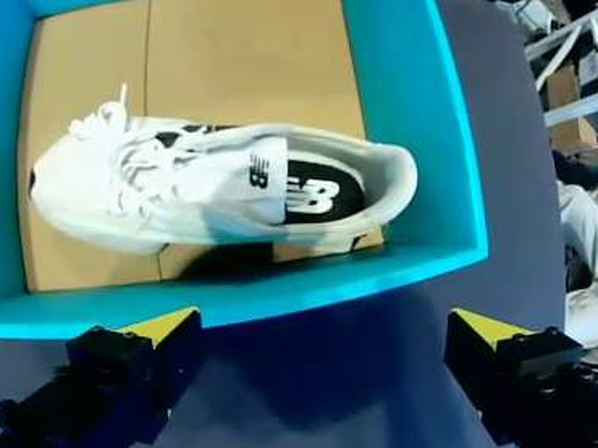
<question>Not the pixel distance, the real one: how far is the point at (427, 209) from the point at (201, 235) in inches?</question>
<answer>6 in</answer>
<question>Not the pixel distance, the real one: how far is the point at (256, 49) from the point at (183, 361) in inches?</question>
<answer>12 in</answer>
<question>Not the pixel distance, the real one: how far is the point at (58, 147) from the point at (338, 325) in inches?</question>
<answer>11 in</answer>
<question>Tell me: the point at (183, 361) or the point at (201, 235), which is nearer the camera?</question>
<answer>the point at (183, 361)</answer>
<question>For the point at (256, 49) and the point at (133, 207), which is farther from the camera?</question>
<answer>the point at (256, 49)</answer>
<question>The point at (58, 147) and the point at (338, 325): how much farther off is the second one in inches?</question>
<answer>4 in</answer>
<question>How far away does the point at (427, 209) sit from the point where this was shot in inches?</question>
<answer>10 in</answer>
